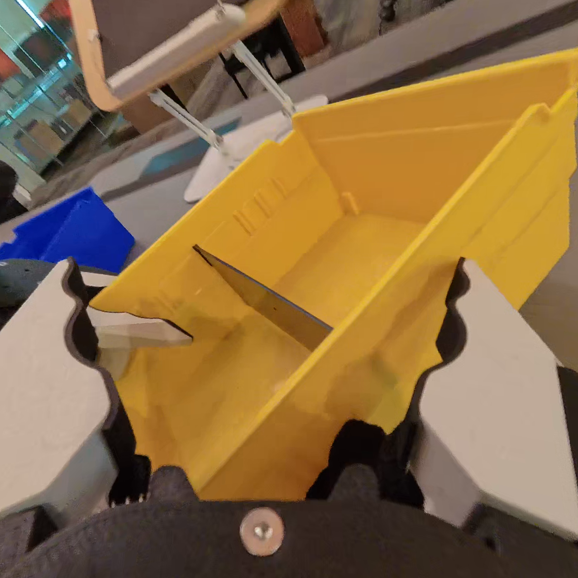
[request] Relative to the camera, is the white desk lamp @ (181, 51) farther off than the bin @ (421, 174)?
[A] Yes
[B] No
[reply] A
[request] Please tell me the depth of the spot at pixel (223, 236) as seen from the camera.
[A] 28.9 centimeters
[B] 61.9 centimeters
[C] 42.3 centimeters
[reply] A
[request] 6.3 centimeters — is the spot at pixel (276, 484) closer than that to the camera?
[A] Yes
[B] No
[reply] B
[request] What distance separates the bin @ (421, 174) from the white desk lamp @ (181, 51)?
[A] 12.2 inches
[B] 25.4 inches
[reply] A
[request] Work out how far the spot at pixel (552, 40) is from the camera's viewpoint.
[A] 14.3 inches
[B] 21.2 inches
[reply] A
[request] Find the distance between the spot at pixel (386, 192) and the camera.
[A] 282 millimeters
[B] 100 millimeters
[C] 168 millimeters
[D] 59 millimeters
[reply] A
